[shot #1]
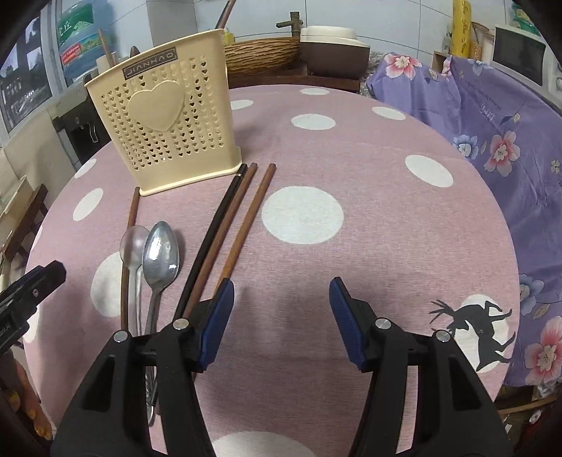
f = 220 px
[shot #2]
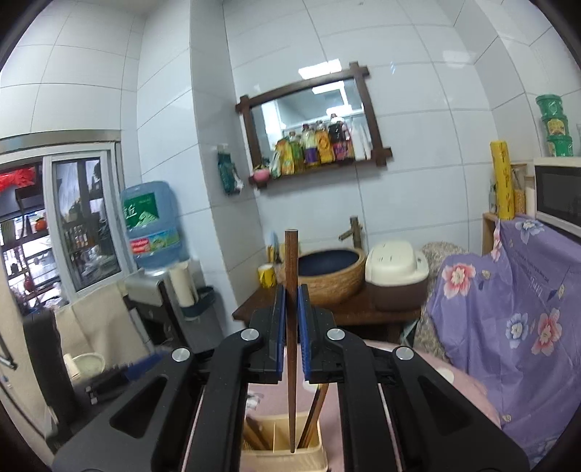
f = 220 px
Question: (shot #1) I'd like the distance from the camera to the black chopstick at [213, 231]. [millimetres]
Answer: 173 mm

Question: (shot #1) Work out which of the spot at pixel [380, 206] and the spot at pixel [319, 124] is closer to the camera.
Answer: the spot at pixel [380, 206]

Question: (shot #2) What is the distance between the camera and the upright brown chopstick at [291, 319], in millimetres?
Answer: 117 mm

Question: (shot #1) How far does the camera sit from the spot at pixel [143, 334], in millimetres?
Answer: 120 mm

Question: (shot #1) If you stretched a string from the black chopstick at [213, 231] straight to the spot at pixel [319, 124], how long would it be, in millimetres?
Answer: 236 mm

